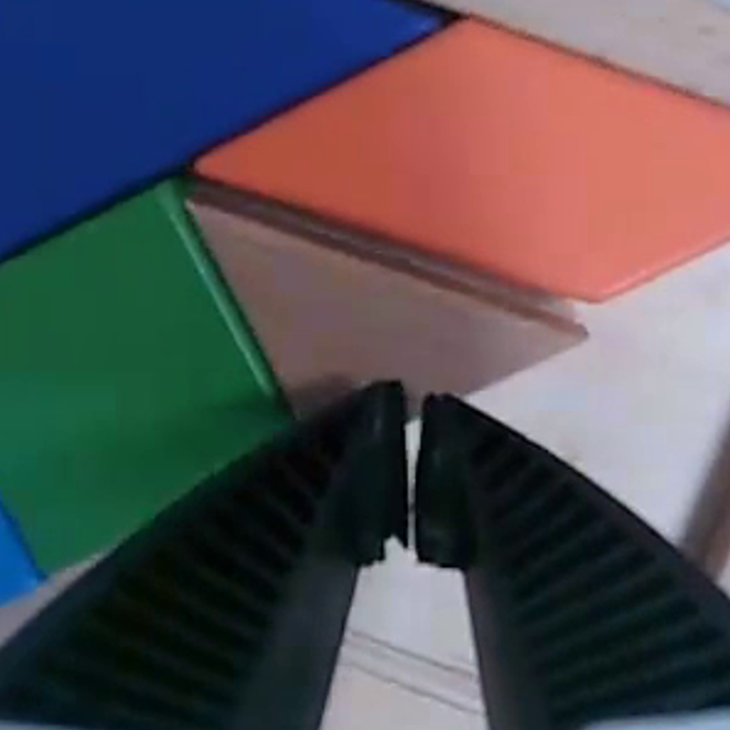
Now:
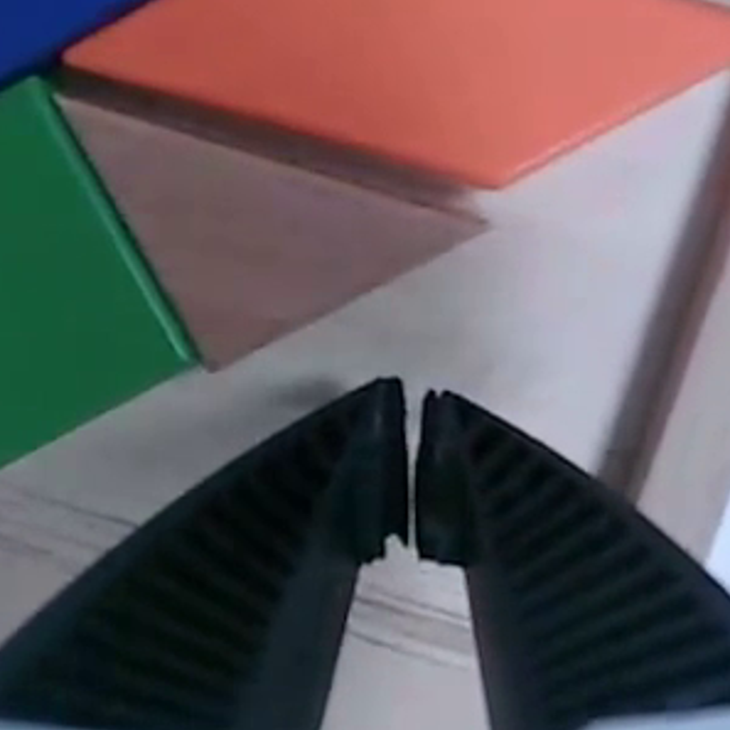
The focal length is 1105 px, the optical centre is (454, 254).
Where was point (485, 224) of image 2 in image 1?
[584, 335]
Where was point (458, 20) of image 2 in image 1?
[569, 144]
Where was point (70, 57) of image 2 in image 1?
[200, 165]
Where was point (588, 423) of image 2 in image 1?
[665, 518]
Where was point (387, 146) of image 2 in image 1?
[495, 259]
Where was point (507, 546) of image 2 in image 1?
on the gripper
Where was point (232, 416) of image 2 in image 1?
hidden
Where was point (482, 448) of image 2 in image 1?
on the gripper
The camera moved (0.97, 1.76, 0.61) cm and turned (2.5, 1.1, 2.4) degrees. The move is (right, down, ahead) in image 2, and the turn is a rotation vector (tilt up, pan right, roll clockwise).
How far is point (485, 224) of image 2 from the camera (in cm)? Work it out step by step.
In image 1: (584, 335)
Lens distortion: small
Without the rotation = (584, 335) rotated by (-2.5, -1.1, -2.4) degrees = (567, 378)
Parallax in y = 378 - 224 = 154 px
Pixels from centre = 378 - 254 = 124 px
Depth = (focal length * move down - pixels from centre * move ahead) / parallax = (1105 * 1.76 - 124 * 0.61) / 154 = (1944.8 - 75.64) / 154 = 1869.16 / 154 = 12.1 cm
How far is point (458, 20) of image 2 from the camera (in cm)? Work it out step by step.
In image 1: (569, 144)
Lens distortion: small
Without the rotation = (569, 144) rotated by (-2.5, -1.1, -2.4) degrees = (544, 188)
Parallax in y = 188 - 20 = 168 px
Pixels from centre = 188 - 254 = -66 px
Depth = (focal length * move down - pixels from centre * move ahead) / parallax = (1105 * 1.76 - (-66) * 0.61) / 168 = (1944.8 - (-40.26)) / 168 = 1985.06 / 168 = 11.8 cm
